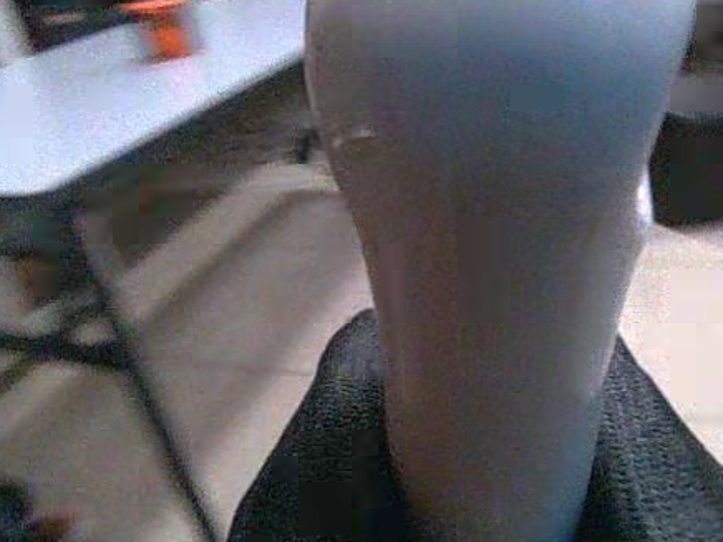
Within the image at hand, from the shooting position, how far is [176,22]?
3.204 ft

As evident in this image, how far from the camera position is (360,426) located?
0.065 m

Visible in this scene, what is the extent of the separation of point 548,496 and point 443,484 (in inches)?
0.40

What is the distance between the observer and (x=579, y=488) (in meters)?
0.059

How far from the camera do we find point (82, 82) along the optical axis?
0.910m

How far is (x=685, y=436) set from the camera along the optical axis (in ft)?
0.262

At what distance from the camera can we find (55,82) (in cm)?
93.9

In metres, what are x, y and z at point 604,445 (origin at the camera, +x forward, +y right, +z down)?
(0.064, 0.024, 0.017)

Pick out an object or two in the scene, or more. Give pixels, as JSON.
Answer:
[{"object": "pale grip", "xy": [504, 198]}]

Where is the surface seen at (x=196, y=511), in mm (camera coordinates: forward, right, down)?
(817, -195, 288)

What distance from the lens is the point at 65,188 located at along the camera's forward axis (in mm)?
573

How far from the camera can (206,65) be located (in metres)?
0.862
